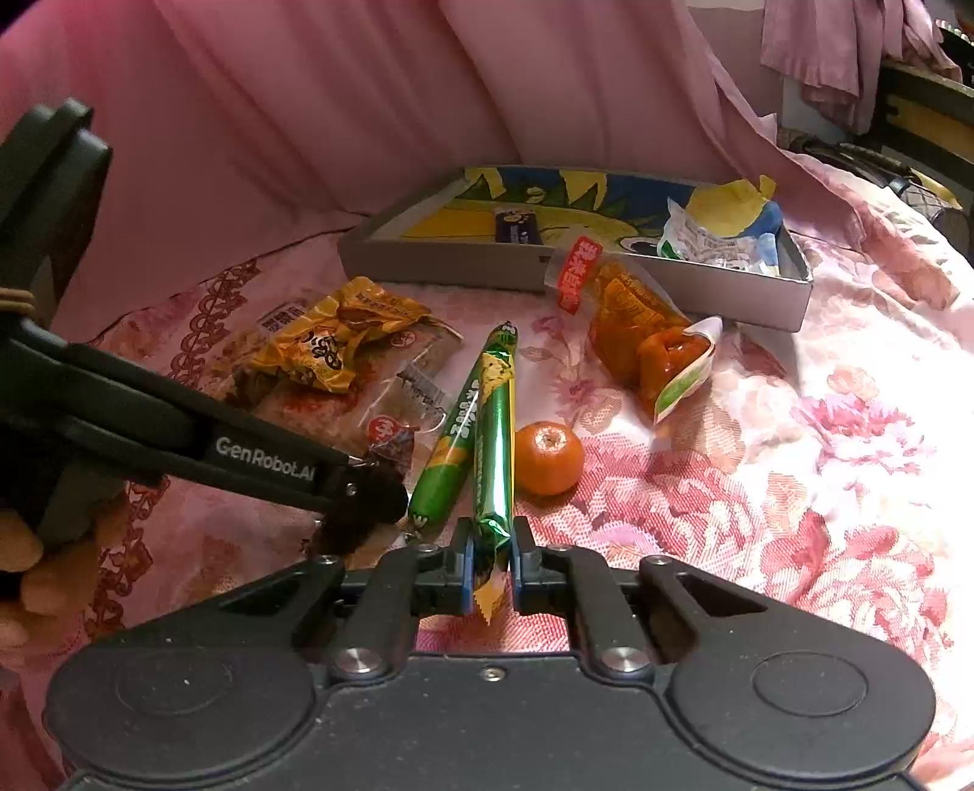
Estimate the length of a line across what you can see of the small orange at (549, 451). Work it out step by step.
Physical span ~ 3.4 cm
Edge pixels: (549, 420), (549, 497)
Span in pixels = 497 - 420 = 77 px
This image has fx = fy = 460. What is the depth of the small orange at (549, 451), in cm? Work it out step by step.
Depth = focal length * physical span / span in pixels = 460 * 3.4 / 77 = 20.3 cm
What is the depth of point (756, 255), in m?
0.308
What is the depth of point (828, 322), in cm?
27.3
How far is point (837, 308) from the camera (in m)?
0.277
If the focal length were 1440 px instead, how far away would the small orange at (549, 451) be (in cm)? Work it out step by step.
Depth = focal length * physical span / span in pixels = 1440 * 3.4 / 77 = 63.6 cm
